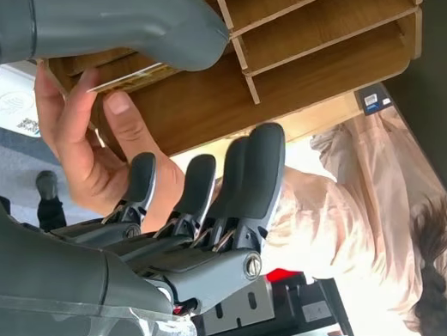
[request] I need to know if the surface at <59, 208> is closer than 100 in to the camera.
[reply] yes
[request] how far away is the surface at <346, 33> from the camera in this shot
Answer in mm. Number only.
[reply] 209
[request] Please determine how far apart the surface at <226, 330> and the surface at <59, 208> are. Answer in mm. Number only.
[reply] 1415
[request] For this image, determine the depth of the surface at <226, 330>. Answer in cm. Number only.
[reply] 100.4
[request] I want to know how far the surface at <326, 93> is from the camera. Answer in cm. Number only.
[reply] 22.7
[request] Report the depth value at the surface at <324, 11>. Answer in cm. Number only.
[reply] 21.5
